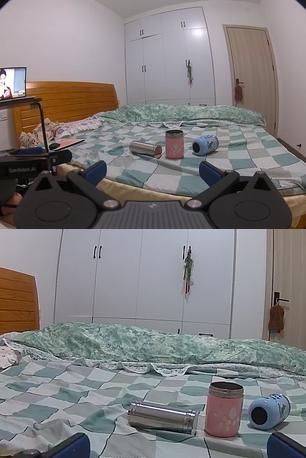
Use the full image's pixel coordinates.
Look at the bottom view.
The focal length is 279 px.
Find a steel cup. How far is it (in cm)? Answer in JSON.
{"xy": [162, 416], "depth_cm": 58.6}
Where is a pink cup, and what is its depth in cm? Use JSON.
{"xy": [223, 409], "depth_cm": 57.6}
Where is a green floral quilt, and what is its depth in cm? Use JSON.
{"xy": [173, 345], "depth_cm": 138.9}
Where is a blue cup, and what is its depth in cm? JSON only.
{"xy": [268, 411], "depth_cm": 63.0}
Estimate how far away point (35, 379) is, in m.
0.944
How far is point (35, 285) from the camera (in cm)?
204.5
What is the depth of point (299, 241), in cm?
225.5
